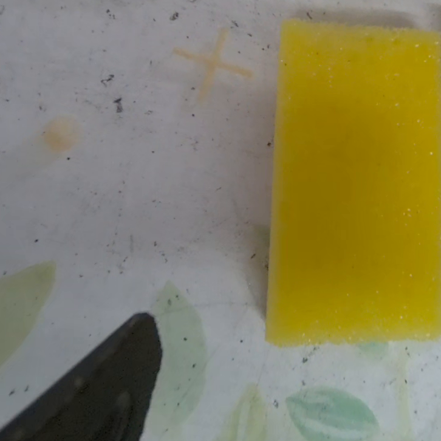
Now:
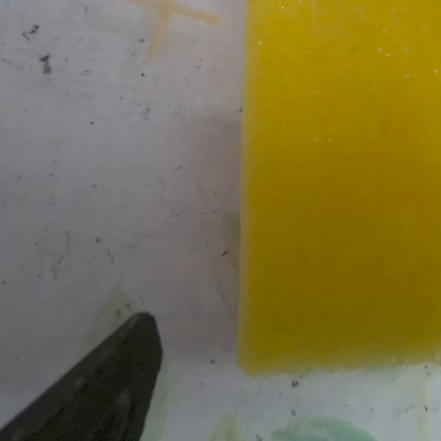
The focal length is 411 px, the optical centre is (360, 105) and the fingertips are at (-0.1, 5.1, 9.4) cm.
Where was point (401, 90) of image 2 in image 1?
[392, 134]
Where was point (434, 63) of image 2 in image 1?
[417, 114]
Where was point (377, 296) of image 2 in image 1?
[373, 290]
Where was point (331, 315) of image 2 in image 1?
[339, 303]
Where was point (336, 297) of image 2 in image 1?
[342, 289]
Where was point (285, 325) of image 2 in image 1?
[304, 310]
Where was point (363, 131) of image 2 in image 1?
[364, 164]
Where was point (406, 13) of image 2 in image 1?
[397, 77]
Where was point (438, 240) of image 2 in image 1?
[418, 247]
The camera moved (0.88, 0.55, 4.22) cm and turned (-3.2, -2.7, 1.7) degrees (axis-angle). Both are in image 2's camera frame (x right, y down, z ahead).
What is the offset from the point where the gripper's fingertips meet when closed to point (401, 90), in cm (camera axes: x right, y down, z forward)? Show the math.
Same point in image 1: (392, 134)
Lens distortion: small, but non-square pixels can throw off triangulation
Depth ≈ 12.1 cm
Right of the camera = (x - centre x) × depth / focal length = (401 - 360) × 12.1 / 411 = 1.2 cm
Down from the camera = (y - centre y) × depth / focal length = (90 - 105) × 12.1 / 411 = -0.4 cm
From the fingertips = (right, down, depth) - fingertips = (1.2, -0.4, 12.1) - (-0.1, 5.1, 9.4) = (1.3, -5.5, 2.7) cm
Between the fingers? no
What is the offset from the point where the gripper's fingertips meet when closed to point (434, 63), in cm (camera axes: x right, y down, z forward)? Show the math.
Same point in image 1: (417, 114)
Lens distortion: small, but non-square pixels can throw off triangulation
Depth ≈ 12.3 cm
Right of the camera = (x - centre x) × depth / focal length = (434 - 360) × 12.3 / 411 = 2.2 cm
Down from the camera = (y - centre y) × depth / focal length = (63 - 105) × 12.3 / 411 = -1.3 cm
From the fingertips = (right, down, depth) - fingertips = (2.2, -1.3, 12.3) - (-0.1, 5.1, 9.4) = (2.3, -6.4, 2.9) cm
Between the fingers? no
